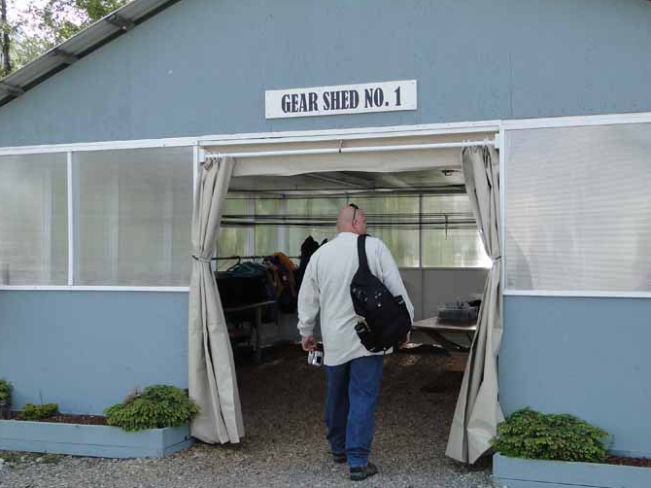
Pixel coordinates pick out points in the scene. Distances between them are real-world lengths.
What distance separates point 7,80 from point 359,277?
12.8 ft

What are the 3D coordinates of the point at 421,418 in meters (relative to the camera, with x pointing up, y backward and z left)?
(-1.72, -7.32, -0.95)

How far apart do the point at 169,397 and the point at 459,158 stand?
3.07m

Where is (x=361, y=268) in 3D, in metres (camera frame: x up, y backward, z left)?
(-0.18, -5.33, -0.26)

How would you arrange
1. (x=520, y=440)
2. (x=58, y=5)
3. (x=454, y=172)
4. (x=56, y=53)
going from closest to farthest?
1. (x=520, y=440)
2. (x=56, y=53)
3. (x=454, y=172)
4. (x=58, y=5)

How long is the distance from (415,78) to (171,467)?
3619 millimetres

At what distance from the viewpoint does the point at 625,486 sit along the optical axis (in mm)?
4879

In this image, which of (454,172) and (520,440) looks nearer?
(520,440)

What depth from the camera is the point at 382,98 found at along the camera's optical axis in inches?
233

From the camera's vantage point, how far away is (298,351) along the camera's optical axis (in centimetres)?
1170

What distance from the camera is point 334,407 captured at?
5596 millimetres

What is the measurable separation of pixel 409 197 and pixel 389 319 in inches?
289

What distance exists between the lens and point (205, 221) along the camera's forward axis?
639 cm

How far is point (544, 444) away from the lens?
5.13 m

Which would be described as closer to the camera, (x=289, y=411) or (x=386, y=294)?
(x=386, y=294)

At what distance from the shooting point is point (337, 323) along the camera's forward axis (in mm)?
5428

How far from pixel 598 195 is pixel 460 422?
1977 millimetres

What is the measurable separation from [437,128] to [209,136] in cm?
198

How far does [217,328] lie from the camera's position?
6.29 meters

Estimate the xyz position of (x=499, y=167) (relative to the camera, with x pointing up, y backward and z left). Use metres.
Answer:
(0.58, -5.65, -1.33)

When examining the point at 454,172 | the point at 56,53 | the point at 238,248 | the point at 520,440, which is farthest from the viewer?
the point at 238,248

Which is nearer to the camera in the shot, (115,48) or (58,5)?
(115,48)

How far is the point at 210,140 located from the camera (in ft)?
21.0
